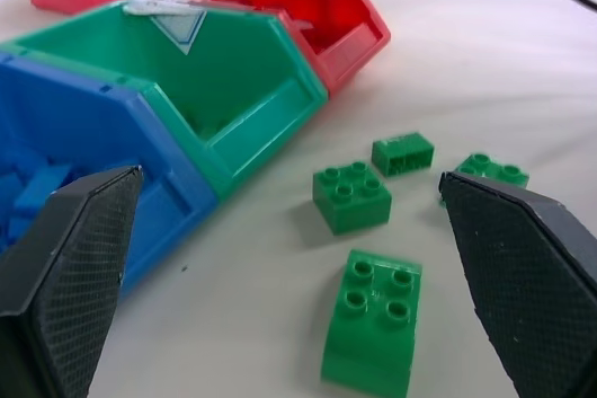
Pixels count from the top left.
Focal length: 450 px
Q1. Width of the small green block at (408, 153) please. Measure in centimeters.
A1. 2.1 centimeters

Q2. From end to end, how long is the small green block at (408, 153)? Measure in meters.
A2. 0.036 meters

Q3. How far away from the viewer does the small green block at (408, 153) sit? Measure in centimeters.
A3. 26.3 centimeters

